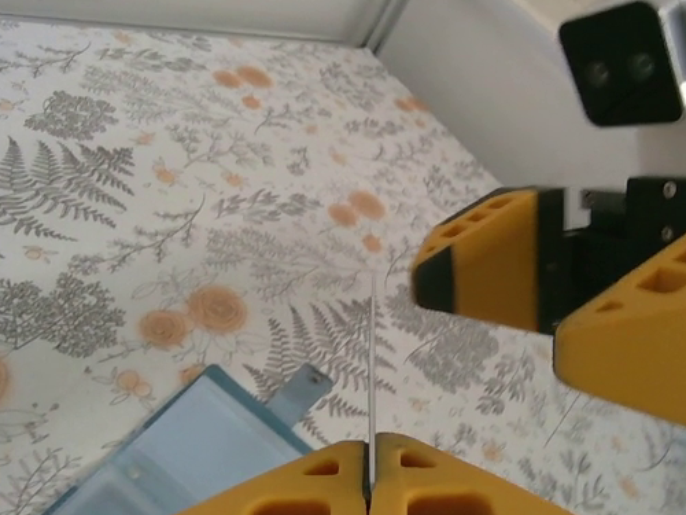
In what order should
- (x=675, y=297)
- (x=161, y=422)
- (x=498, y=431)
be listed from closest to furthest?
(x=675, y=297)
(x=161, y=422)
(x=498, y=431)

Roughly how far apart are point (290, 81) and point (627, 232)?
0.507m

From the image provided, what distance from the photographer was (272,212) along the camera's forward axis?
0.464 meters

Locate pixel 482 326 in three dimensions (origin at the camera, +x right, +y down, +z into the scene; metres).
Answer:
(0.128, 0.063, 0.492)

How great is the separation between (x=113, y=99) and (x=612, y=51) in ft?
1.358

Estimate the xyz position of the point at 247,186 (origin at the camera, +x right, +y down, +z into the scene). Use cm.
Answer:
(-8.3, -6.2, 47.2)

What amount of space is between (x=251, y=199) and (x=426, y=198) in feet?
0.717

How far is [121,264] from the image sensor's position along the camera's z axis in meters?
0.359

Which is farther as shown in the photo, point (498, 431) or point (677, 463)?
point (677, 463)

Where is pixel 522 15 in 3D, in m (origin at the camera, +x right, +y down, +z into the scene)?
(0.246, -0.332, 0.735)

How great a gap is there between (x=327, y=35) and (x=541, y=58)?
31.5 cm

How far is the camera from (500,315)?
0.687ft

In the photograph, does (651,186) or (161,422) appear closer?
(651,186)

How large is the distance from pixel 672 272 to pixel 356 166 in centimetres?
46.4

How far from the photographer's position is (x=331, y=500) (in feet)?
0.229

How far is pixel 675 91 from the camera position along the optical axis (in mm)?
165

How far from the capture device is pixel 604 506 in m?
0.409

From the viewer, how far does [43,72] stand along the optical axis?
1.475 ft

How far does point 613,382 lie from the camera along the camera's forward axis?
121 mm

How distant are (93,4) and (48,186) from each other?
30.5cm

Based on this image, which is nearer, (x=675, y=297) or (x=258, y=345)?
(x=675, y=297)

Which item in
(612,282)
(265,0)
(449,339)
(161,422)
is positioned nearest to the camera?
(612,282)

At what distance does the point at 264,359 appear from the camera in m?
0.361
